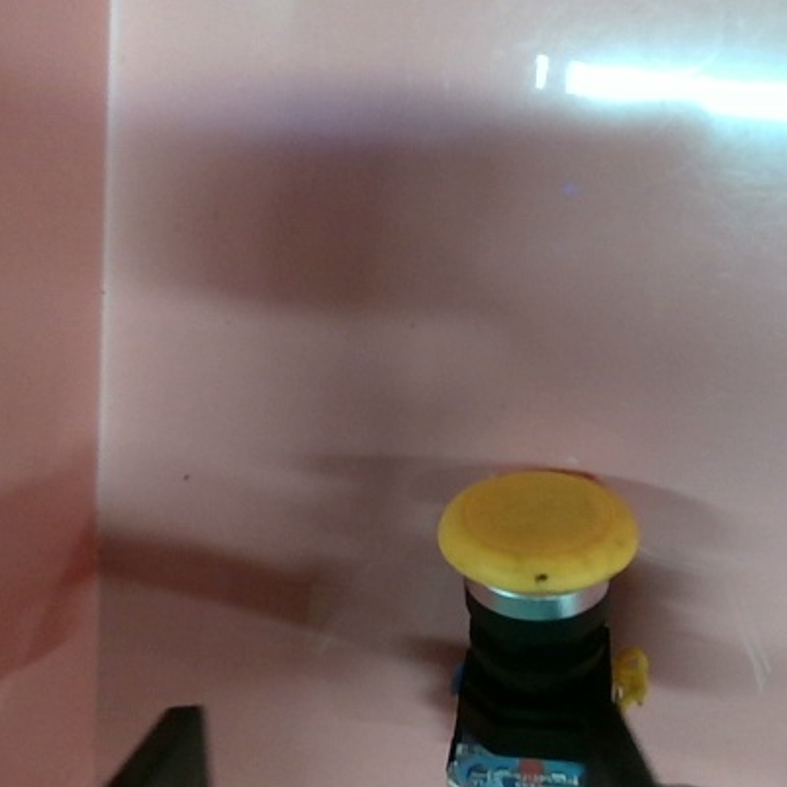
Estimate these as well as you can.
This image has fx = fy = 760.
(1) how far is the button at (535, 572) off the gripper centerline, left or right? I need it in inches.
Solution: 1.1 inches right
